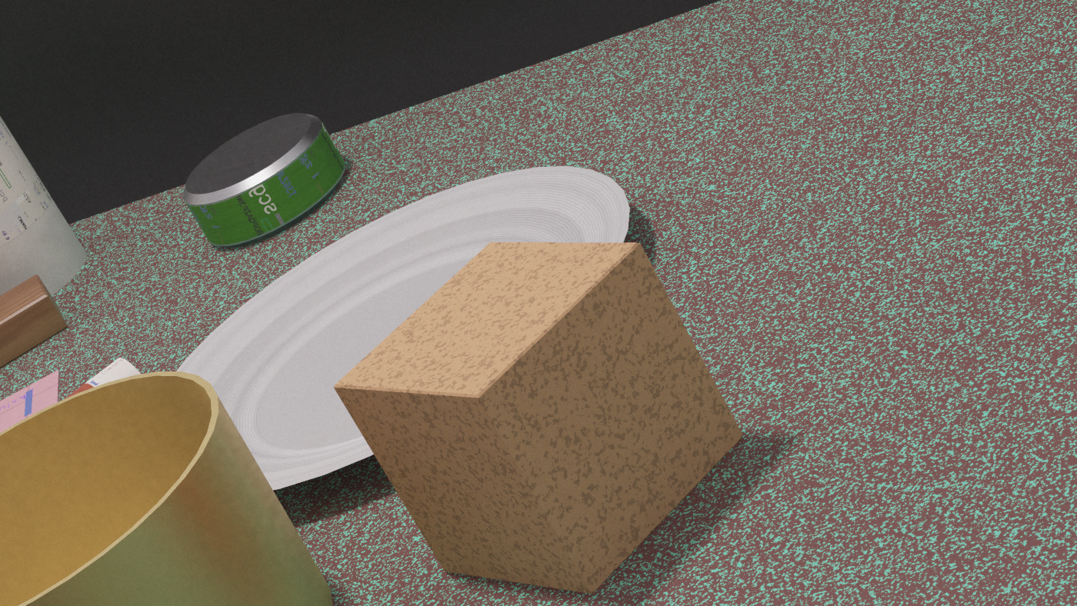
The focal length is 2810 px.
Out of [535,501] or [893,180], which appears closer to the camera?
[535,501]

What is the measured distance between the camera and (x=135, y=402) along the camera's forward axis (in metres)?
1.135

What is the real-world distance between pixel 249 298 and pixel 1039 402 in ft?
1.810

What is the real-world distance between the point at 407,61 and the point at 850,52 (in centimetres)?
40.2

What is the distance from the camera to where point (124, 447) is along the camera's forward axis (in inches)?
45.22

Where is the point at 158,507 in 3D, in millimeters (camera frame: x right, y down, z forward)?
(-137, 73, 1009)

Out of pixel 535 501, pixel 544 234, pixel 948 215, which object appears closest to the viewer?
pixel 535 501

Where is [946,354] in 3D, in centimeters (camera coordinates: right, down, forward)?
(15.1, 1.9, 103.7)

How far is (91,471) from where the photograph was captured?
1155 mm

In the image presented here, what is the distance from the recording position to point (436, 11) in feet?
5.354

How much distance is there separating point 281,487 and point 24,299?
39.7 centimetres

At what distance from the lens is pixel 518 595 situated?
1.036 meters

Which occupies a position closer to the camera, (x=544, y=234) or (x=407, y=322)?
(x=407, y=322)

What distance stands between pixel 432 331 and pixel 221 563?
0.379 feet

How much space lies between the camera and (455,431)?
1.002m

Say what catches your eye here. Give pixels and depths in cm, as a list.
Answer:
- can (264, 180): 146.8 cm

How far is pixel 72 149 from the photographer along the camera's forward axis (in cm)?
176.0

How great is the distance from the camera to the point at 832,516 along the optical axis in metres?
0.978
